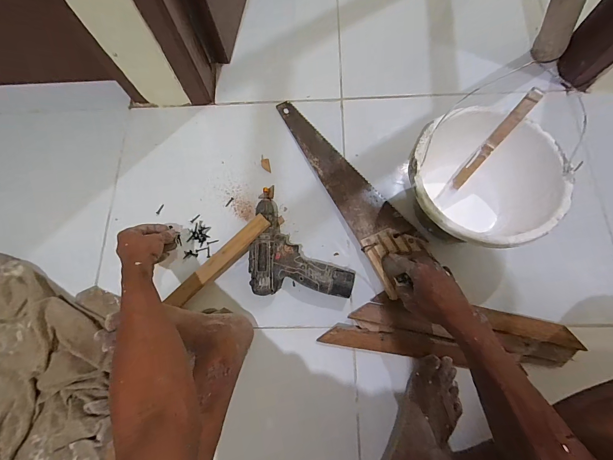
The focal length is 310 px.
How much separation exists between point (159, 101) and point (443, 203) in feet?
2.152

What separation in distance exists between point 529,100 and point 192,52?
60.8cm

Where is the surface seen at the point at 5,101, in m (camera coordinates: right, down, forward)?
(-0.817, -0.348, 0.838)

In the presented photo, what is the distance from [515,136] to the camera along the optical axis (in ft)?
1.703

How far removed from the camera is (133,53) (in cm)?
61.1

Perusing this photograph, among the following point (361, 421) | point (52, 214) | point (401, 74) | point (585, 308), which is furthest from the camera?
point (52, 214)

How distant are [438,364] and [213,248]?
1.506 ft

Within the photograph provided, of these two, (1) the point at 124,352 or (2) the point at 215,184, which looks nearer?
(1) the point at 124,352

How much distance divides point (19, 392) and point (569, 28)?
1.280m

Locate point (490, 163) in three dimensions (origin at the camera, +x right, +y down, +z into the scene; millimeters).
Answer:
(344, -125, 579)

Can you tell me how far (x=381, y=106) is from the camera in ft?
2.356

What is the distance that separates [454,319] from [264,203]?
37.3cm

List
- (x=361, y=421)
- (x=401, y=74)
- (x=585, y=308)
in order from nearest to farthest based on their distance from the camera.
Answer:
(x=361, y=421) → (x=585, y=308) → (x=401, y=74)

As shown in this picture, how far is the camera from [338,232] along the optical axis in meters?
0.622

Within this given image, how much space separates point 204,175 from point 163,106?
21.1 centimetres

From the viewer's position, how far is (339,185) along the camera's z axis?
0.641m

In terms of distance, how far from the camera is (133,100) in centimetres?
71.0

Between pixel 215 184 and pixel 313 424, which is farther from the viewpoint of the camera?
pixel 215 184

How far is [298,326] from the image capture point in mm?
575

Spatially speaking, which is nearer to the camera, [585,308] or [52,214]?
[585,308]

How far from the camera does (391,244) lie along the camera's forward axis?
0.586 metres

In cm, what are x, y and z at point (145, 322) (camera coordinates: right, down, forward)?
(-20.2, 11.6, 38.9)

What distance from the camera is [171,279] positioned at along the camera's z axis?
0.608 m
